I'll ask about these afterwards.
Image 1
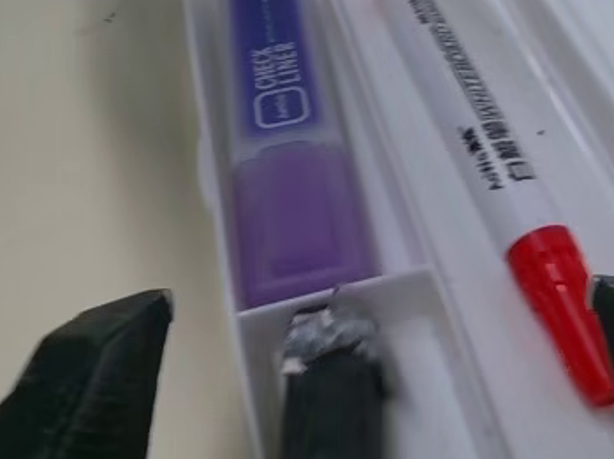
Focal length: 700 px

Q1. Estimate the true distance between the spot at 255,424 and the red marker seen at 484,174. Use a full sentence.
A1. The actual distance between the spot at 255,424 and the red marker seen at 484,174 is close to 2.8 in.

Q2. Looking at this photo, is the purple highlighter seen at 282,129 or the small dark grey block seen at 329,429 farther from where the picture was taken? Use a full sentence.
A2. Between the small dark grey block seen at 329,429 and the purple highlighter seen at 282,129, the one that lies farther from the camera is the purple highlighter.

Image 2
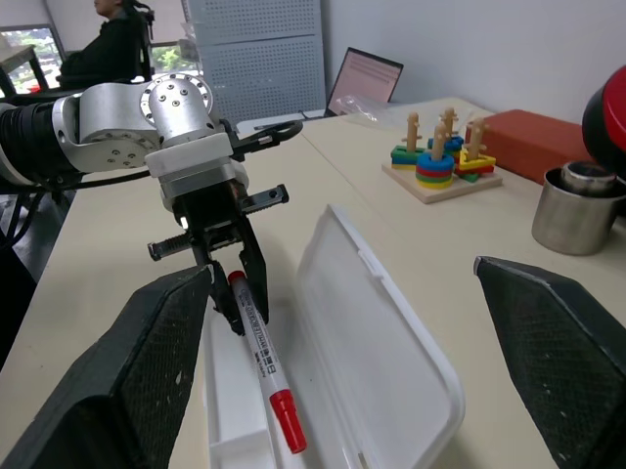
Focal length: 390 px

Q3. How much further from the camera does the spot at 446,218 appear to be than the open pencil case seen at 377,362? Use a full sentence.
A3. How much farther the spot at 446,218 is than the open pencil case seen at 377,362 from the camera: 9.6 in.

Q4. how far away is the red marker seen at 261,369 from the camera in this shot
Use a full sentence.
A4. The distance between the camera and the red marker seen at 261,369 comes out to 9.5 in.

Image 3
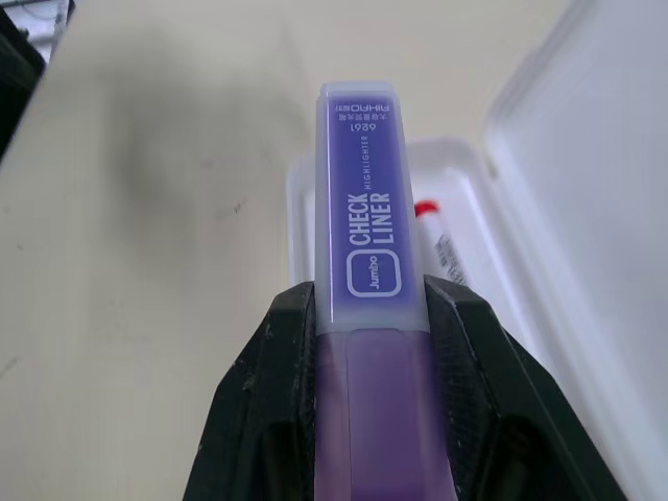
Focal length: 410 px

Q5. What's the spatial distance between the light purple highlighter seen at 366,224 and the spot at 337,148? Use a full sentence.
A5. The spot at 337,148 lies at a distance from the light purple highlighter seen at 366,224 of about 0.9 in.

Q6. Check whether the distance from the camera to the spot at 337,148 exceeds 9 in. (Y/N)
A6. N

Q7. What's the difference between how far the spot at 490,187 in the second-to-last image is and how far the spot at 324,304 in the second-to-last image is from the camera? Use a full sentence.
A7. Measured from the camera, the spot at 490,187 in the second-to-last image sits behind the spot at 324,304 in the second-to-last image by 8.5 in.

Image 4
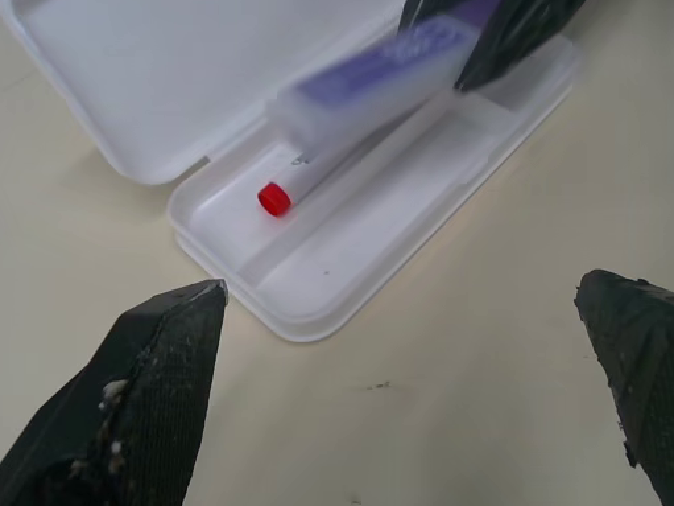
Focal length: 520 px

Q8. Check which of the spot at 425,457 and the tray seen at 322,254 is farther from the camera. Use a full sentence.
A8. Of the pair the spot at 425,457 and the tray seen at 322,254, the one farther out is the tray seen at 322,254.

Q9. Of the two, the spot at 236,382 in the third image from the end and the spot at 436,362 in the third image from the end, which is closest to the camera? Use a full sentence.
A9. Checking the spot at 236,382 in the third image from the end against the spot at 436,362 in the third image from the end, the one with less depth is the spot at 436,362 in the third image from the end.

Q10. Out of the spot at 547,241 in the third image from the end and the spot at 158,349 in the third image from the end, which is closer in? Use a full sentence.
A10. The spot at 547,241 in the third image from the end and the spot at 158,349 in the third image from the end differ in depth, and the closer of them is the spot at 158,349 in the third image from the end.

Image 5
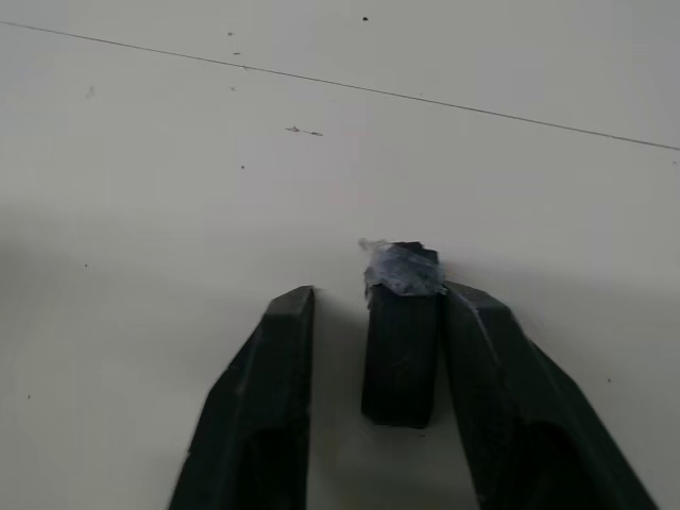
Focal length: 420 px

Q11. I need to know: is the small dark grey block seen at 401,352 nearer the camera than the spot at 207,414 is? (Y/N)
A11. N

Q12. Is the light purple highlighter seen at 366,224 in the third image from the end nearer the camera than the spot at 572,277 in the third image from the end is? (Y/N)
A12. Y

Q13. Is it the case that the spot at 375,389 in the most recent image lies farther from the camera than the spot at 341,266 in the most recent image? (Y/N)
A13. N

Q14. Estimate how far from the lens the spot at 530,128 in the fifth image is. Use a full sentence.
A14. In camera coordinates, the spot at 530,128 in the fifth image has a depth of 4.9 in.

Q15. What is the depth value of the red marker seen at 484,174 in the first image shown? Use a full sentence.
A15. The distance from the camera to the red marker seen at 484,174 in the first image shown is 5.9 in.

